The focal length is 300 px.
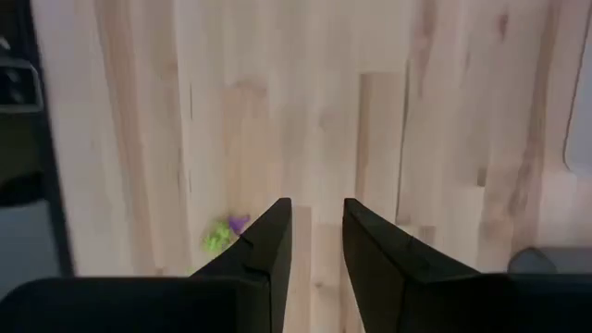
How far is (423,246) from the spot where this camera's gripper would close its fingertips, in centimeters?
4.3

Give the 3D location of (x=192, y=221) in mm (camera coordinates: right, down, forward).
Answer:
(-110, 61, 327)

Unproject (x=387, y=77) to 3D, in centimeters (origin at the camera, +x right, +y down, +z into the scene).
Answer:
(8.9, -8.4, 28.6)

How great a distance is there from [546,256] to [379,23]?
0.288 m

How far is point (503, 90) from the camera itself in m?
0.282

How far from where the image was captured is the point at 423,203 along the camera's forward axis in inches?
12.18

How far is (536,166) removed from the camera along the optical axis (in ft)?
0.968

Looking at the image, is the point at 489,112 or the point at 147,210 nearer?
the point at 489,112

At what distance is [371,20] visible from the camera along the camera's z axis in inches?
10.88

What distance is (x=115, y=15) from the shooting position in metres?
0.287

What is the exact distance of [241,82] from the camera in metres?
0.294

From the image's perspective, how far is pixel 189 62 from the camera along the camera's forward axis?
0.293 metres

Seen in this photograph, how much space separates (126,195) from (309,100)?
221mm

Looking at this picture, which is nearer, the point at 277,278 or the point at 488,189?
the point at 277,278

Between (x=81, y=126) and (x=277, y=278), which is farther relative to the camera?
(x=81, y=126)

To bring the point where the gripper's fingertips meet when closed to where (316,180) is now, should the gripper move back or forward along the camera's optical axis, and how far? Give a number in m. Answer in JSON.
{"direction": "forward", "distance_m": 0.201}

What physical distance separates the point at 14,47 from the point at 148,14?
130 mm

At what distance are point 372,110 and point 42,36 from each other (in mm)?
333

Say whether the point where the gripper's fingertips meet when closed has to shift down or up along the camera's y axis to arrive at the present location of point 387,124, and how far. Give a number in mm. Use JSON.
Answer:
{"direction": "up", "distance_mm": 58}

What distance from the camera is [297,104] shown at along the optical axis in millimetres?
296

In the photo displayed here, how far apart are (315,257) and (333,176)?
0.305ft

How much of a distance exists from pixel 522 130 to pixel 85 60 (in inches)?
17.13

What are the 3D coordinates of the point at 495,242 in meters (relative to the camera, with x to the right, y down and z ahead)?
(0.212, 0.082, 0.314)

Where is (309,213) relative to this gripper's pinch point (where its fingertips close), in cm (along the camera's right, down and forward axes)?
(0.6, 3.2, 20.9)

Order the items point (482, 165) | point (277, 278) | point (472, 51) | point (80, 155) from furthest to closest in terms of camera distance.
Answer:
point (80, 155), point (482, 165), point (472, 51), point (277, 278)

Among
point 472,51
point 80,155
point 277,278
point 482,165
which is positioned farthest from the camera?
point 80,155

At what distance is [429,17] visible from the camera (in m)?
0.273
